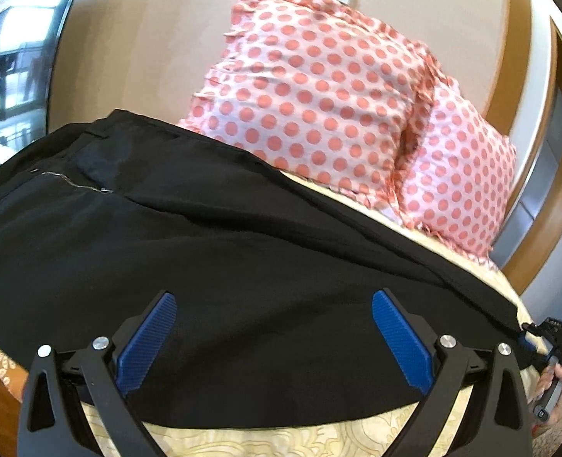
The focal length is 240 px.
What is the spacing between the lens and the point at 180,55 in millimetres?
444

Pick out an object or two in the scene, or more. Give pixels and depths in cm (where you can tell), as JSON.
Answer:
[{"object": "pillows", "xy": [314, 100], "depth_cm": 40.3}, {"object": "bed", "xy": [276, 449]}, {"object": "pants", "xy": [218, 263], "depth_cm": 18.8}]

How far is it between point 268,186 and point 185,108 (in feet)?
1.251

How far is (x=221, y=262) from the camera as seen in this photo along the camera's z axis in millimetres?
191

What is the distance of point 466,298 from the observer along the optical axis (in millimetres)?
264

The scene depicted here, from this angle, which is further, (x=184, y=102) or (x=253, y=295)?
(x=184, y=102)

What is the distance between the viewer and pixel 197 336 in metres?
0.126

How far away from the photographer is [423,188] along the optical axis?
0.476 metres

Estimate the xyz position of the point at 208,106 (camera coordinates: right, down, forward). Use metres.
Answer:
(-0.153, -0.261, 0.443)

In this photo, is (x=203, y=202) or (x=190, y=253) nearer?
(x=190, y=253)

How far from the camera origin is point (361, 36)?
36.8 centimetres

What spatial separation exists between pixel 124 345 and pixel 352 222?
0.925ft

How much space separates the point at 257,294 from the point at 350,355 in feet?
0.292

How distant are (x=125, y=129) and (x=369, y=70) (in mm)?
484

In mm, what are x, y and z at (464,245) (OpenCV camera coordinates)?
(482, 45, 486)

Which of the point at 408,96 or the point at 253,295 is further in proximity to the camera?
the point at 408,96

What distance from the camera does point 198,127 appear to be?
45.7cm

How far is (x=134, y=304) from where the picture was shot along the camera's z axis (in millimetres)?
127
